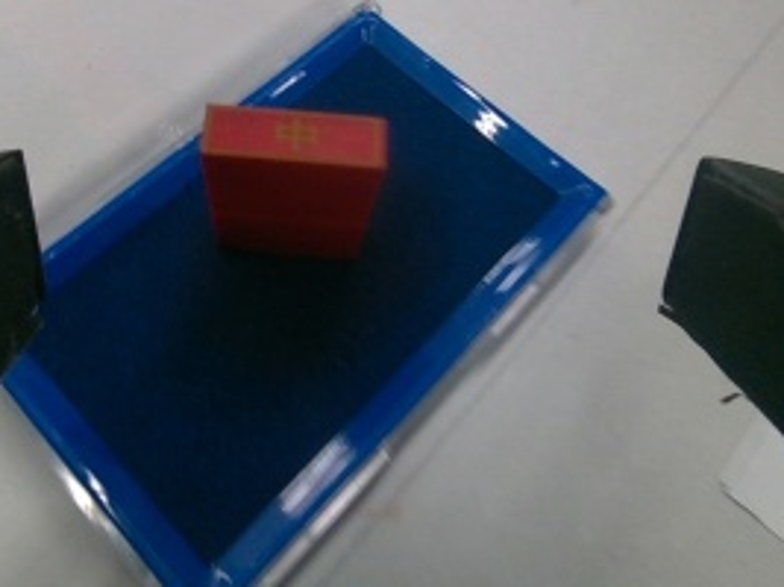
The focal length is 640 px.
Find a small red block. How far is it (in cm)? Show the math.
Pixel: (295, 180)
Edge pixels: (203, 174), (379, 190)
Apparent size = √((379 - 203)² + (190 - 174)²) = 177 px
Real size ≈ 3.2 cm
Distance from the camera = focal length · real size / apparent size = 640 · 3.2 / 177 = 11.6 cm
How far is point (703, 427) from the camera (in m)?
0.15
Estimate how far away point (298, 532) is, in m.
0.12
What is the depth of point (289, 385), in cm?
13.5
